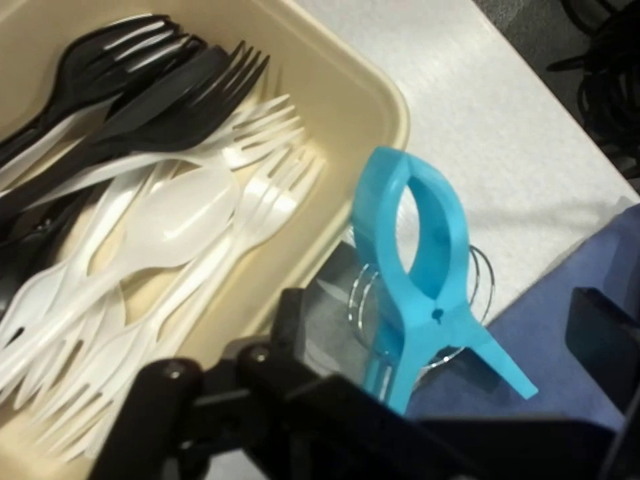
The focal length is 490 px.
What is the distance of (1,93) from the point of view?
0.619 ft

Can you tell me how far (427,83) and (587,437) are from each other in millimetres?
196

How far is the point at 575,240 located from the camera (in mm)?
240

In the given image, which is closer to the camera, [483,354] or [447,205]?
[447,205]

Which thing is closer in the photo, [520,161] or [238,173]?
[238,173]

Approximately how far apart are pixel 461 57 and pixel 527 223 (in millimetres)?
93

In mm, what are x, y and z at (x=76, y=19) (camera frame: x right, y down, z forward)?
(-95, -87, 196)

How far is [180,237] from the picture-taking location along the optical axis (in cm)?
19.3

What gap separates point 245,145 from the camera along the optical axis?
0.676 feet

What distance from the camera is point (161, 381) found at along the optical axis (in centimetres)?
10.4

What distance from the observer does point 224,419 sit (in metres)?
0.113

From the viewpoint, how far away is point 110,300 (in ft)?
0.608

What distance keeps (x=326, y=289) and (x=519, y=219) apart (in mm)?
104

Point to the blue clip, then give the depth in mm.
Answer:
(424, 323), 166 mm

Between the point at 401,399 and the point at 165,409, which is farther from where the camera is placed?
the point at 401,399

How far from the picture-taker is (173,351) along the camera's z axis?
18.9 cm

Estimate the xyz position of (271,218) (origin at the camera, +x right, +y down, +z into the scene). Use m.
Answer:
(-0.020, -0.009, 0.200)

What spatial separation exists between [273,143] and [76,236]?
8.5cm
